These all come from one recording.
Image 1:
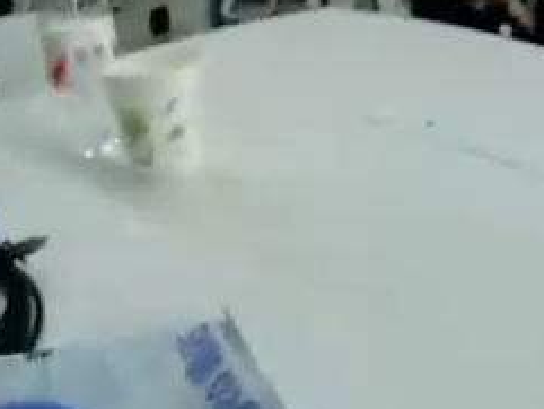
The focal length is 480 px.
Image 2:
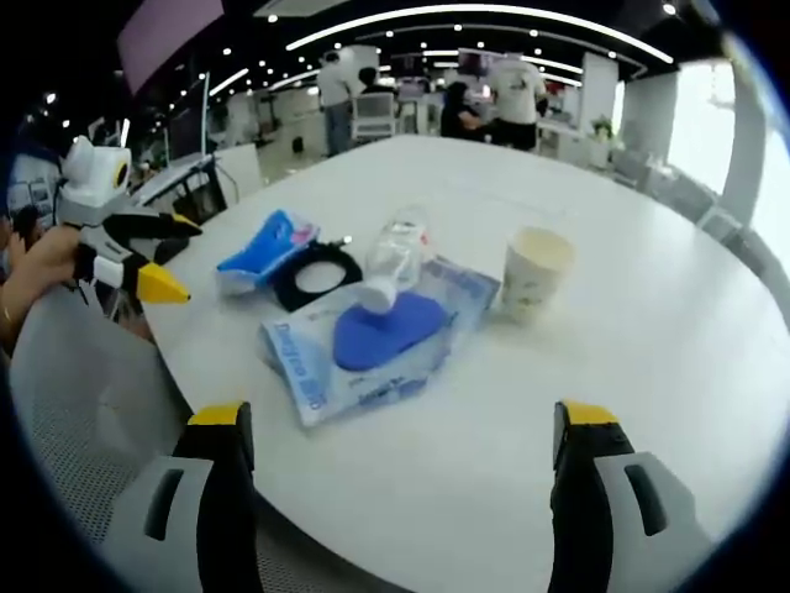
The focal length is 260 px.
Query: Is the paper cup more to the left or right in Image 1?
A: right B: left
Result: B: left
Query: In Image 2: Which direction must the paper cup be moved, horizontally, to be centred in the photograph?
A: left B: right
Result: A: left
